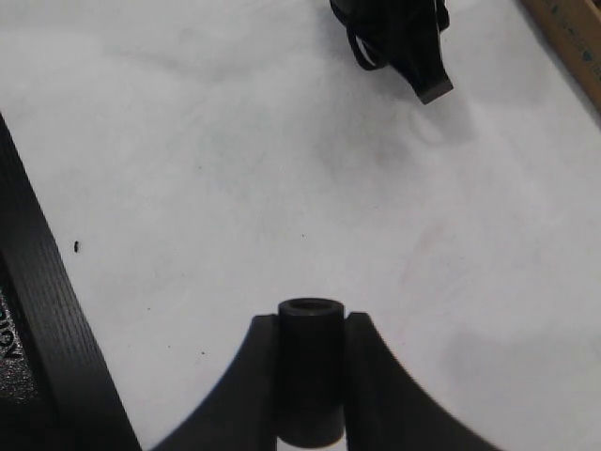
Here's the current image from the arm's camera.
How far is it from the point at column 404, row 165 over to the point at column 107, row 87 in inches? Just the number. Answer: 9.0
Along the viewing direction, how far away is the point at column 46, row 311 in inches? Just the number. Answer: 12.7
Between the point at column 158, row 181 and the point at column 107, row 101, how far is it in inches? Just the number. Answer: 3.0
